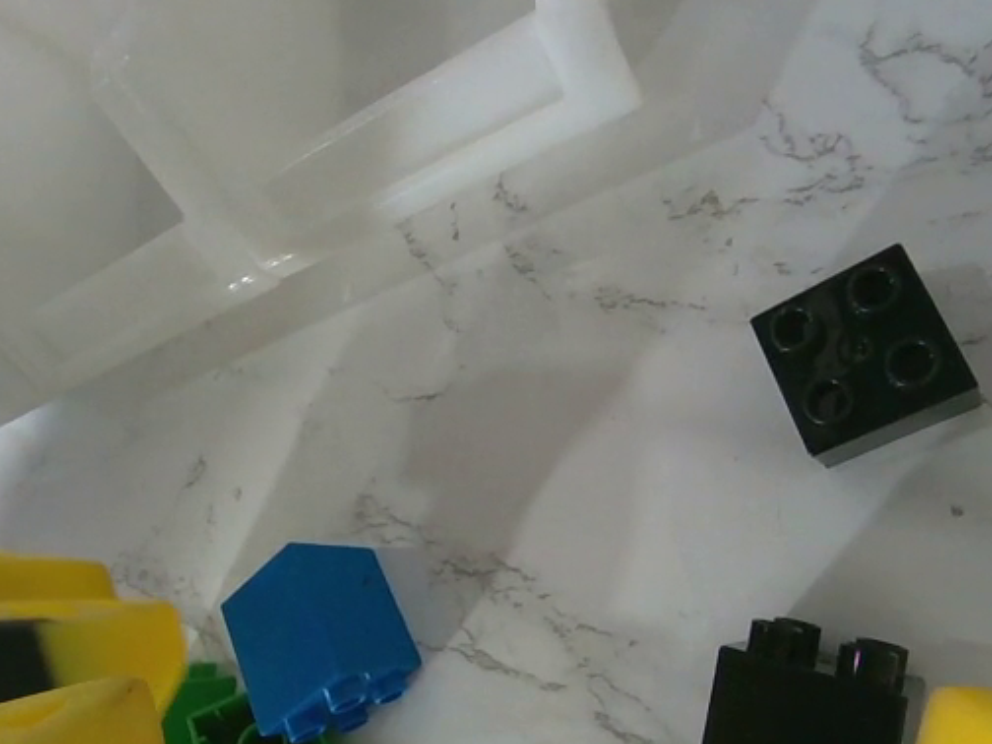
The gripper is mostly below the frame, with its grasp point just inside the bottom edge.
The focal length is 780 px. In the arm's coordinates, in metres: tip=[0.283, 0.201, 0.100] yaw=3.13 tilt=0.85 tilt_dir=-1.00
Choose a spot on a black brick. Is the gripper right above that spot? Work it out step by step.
Black brick: at (811, 721)
Where the gripper would land: (705, 692)
Error right in the picture ≈ 0.018 m
Error up in the picture ≈ -0.004 m
Picture right, in the arm's axes = (cos(yaw), sin(yaw)) = (cos(3.13), sin(3.13)) = (-1.000, 0.012)
Picture up, in the arm's axes = (-sin(yaw), cos(yaw)) = (-0.012, -1.000)
Move = error right × picture right + error up × picture up = 0.018 × (-1.000, 0.012) + (-0.004) × (-0.012, -1.000) = (-0.018, 0.004) m
New position = tip + move = (0.283, 0.201) + (-0.018, 0.004) = (0.265, 0.205) m
Distance to move = √((-0.018)² + 0.004²) = 0.018 m
Lined up (within 0.02 m)? 0.018 < 0.02, so yes
